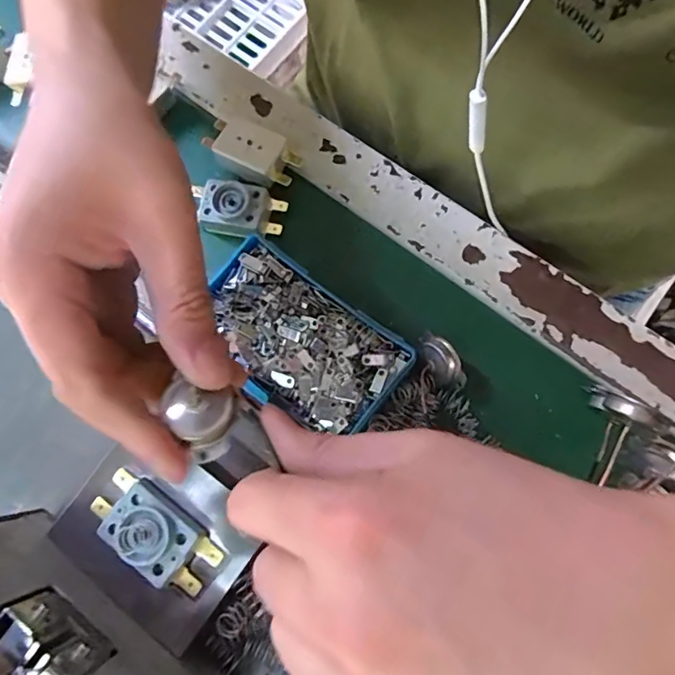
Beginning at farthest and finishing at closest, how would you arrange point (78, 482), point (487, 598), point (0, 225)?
point (78, 482), point (0, 225), point (487, 598)

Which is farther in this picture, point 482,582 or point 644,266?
point 644,266

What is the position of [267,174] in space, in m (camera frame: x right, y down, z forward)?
(-0.041, -0.096, 0.300)

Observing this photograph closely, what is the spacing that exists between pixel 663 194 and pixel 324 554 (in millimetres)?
242

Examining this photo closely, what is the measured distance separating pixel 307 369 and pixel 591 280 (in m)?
0.213

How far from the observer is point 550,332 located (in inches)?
11.06

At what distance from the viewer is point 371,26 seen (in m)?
0.272

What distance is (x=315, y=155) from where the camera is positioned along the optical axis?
0.317 metres

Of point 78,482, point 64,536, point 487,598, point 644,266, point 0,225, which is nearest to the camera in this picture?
point 487,598

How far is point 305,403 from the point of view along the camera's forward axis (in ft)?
0.894

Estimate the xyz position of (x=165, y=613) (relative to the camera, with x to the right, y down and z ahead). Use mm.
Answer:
(-73, 117, 216)

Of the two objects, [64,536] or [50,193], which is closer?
[50,193]

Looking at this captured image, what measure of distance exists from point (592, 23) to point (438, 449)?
188 millimetres

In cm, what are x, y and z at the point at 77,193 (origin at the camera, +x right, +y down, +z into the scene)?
(-8.0, -4.4, 15.8)

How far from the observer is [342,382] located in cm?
27.1

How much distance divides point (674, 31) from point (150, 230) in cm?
20.4

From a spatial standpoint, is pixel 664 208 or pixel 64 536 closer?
pixel 64 536

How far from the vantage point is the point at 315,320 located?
11.07 inches

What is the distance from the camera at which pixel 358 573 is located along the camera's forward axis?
0.402 ft

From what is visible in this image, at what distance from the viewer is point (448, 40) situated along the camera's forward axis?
0.849 feet

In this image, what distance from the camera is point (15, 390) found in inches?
10.65

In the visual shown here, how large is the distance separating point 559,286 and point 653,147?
7.9cm
